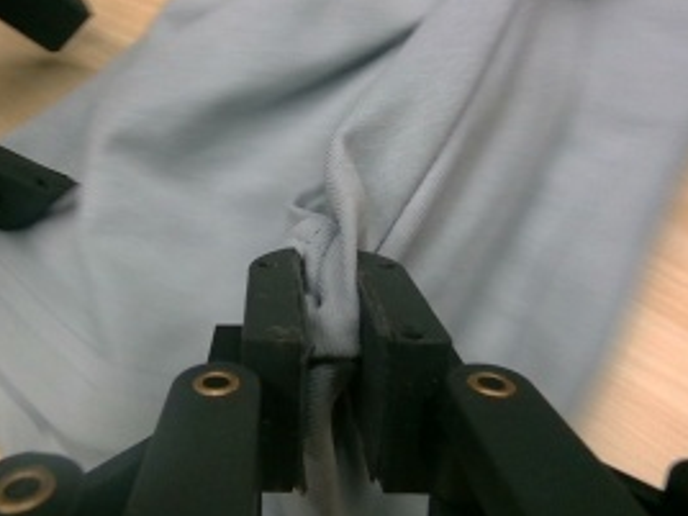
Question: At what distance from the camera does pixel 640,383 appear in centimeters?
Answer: 13.6

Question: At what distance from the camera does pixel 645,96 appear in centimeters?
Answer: 17.3

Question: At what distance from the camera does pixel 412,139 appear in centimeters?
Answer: 14.1

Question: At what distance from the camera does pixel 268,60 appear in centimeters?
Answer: 16.4

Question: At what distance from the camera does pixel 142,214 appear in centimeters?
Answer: 14.7

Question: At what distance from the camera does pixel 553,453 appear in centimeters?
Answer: 6.0

